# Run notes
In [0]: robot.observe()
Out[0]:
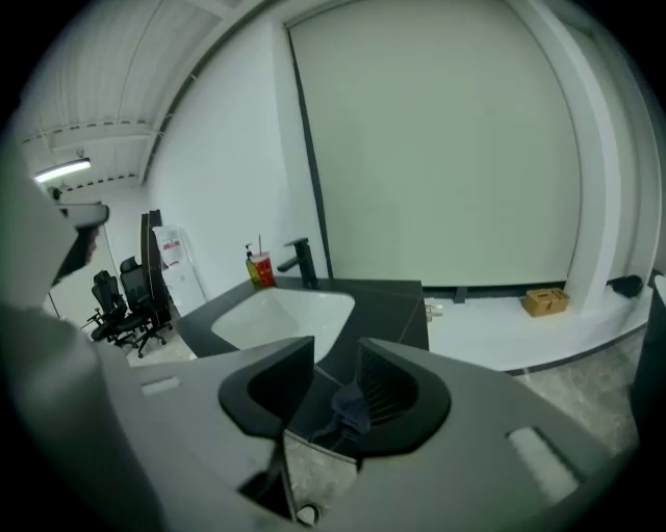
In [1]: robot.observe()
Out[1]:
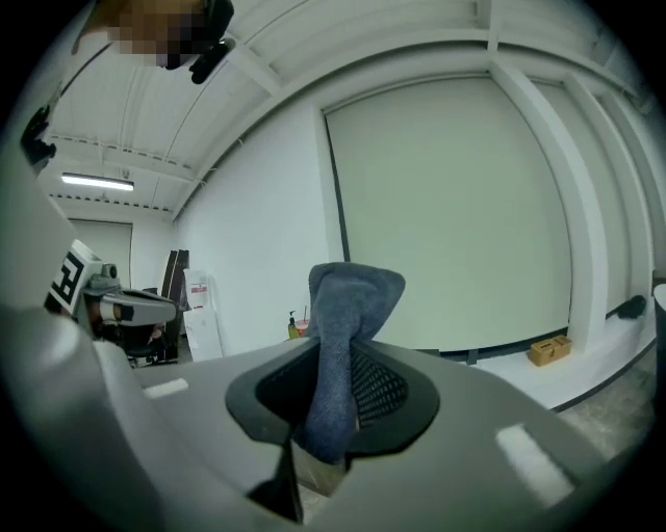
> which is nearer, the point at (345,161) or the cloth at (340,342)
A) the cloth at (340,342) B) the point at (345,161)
A)
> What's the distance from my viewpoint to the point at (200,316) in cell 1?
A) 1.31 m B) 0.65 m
A)
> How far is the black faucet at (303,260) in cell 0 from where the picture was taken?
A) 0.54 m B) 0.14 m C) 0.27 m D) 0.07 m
A)
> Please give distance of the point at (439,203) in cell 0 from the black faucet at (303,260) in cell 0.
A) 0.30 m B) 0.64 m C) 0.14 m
B)
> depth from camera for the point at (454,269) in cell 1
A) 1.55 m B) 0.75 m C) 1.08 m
B)
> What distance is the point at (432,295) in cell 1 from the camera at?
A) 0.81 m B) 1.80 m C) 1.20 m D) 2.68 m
A)
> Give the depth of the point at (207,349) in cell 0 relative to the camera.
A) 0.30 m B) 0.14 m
A)
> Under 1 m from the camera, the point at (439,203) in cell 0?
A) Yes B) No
A)
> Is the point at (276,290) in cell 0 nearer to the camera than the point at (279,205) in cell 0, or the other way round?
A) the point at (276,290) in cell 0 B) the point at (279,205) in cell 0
A)
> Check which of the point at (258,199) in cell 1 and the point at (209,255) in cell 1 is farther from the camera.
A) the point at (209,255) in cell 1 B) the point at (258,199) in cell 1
A)
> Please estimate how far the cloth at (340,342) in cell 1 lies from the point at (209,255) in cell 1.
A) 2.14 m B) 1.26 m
A)
